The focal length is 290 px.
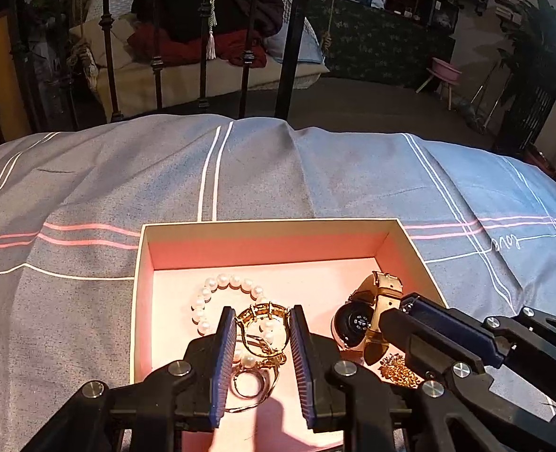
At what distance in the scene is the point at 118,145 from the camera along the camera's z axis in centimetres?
29.1

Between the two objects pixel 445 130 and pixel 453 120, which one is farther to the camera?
pixel 453 120

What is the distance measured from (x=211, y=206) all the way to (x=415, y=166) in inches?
11.33

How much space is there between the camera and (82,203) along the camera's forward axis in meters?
0.217

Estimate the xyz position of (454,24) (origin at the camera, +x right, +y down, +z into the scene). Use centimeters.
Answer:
(191.9, -219.1, 212.2)

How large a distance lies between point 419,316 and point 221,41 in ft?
4.233

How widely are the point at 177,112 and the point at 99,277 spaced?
3.405 feet

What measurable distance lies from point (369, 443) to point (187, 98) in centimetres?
119.8

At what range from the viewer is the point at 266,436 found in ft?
0.455

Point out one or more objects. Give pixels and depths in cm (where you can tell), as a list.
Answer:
- gold ring (263,316)
- gold-strapped watch (360,323): 19.4 cm
- pearl bracelet (218,284)
- grey striped bedspread (76,186): 24.0 cm
- small gold brooch (396,370): 17.5 cm

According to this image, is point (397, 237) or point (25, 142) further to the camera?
point (25, 142)

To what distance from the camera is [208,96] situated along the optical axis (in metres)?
1.095

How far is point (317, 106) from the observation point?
1.700 metres

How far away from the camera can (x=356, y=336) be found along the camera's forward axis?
0.186m

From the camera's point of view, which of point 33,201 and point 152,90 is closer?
point 33,201

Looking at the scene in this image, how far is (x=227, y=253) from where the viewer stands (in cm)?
20.9

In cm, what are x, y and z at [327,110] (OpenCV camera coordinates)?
(30.7, -71.4, 167.7)

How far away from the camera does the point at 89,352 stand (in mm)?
145
